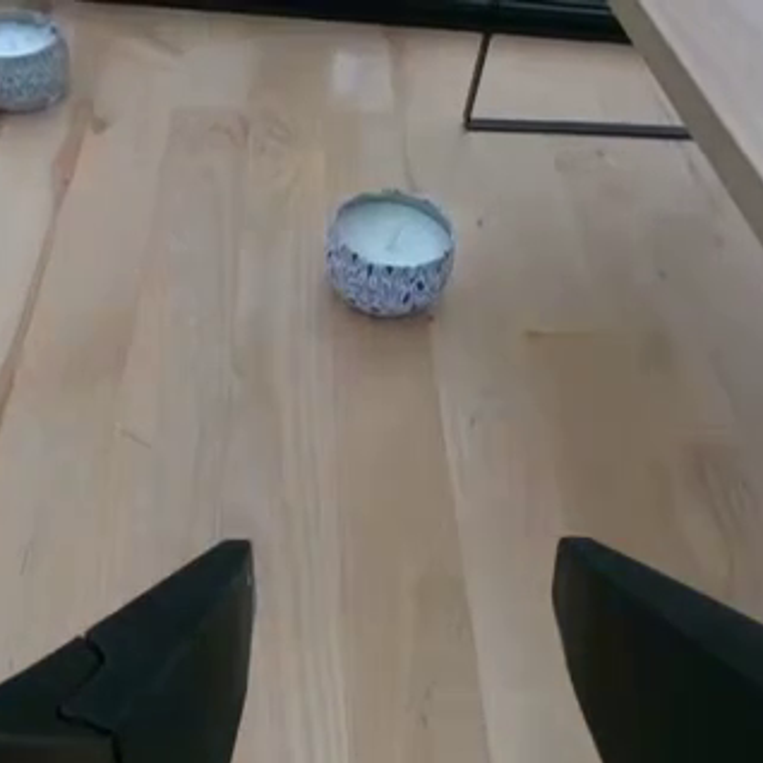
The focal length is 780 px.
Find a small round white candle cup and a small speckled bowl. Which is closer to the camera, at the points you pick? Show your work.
Small round white candle cup: pixel (389, 231), depth ≈ 36.5 cm
Small speckled bowl: pixel (17, 82), depth ≈ 43.9 cm
Depths: 36.5 < 43.9
Closer to the camera: small round white candle cup
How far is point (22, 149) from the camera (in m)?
0.435
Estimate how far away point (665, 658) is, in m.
0.077
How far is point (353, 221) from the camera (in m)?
0.368
